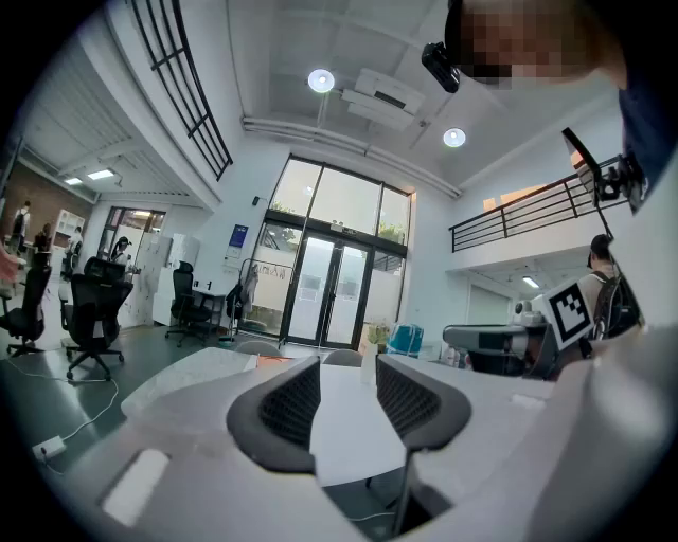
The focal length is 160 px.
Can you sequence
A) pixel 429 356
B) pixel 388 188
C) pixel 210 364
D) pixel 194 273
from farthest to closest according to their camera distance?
pixel 388 188
pixel 429 356
pixel 194 273
pixel 210 364

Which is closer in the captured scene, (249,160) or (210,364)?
(210,364)

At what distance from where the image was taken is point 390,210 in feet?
12.101

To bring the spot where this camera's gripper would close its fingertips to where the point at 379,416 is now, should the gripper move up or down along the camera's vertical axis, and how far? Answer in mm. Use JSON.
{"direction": "down", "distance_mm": 453}

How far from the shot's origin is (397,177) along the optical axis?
3439 millimetres

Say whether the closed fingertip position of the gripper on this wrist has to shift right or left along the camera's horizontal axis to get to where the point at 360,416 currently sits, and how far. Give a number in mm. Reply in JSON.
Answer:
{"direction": "right", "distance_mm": 54}

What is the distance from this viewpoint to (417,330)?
2.231 metres

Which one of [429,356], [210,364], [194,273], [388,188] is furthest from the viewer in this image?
[388,188]

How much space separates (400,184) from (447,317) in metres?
3.485

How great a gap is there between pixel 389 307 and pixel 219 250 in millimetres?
3610

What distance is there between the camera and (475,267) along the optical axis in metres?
2.888

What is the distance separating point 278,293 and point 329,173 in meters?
3.002

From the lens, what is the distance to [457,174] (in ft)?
11.191

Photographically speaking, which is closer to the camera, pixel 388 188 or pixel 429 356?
pixel 429 356

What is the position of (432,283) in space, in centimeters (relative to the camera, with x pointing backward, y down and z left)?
(-337.8, 21.9, -206.5)

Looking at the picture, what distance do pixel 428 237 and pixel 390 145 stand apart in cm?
255.7

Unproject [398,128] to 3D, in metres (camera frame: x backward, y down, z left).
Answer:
(-2.933, -3.491, -1.351)

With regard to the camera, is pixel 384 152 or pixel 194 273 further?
pixel 384 152

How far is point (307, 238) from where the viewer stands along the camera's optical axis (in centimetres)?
319.4

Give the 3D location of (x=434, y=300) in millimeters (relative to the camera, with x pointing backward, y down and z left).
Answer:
(-3347, 609, -2115)

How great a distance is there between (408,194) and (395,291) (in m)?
2.625

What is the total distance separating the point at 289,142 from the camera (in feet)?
9.881

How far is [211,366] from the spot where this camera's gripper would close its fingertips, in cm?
76.7

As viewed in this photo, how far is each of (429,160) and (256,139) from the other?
4534 millimetres

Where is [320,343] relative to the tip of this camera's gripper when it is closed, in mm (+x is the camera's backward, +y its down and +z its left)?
(-2921, 1348, 448)

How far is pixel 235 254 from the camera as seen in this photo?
101.89 inches

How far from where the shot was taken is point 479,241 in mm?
2897
